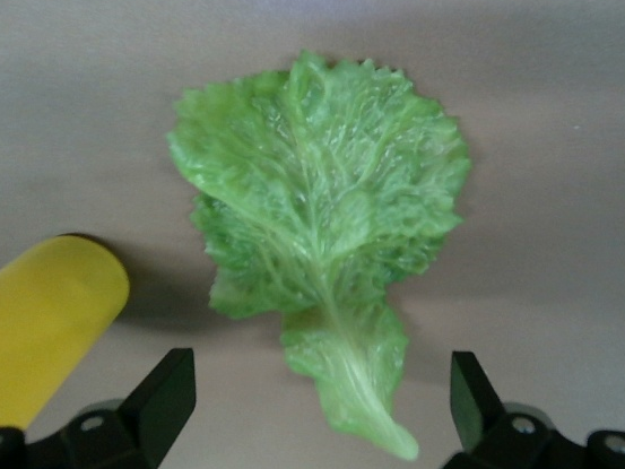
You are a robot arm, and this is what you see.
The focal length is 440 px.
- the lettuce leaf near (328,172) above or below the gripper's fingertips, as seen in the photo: above
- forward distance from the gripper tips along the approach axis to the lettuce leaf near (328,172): 1.3 cm
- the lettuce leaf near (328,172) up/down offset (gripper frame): 7.0 cm up
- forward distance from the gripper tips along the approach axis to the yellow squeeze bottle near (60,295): 0.8 cm
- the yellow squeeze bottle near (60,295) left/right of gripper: left
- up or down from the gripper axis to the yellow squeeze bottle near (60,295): up
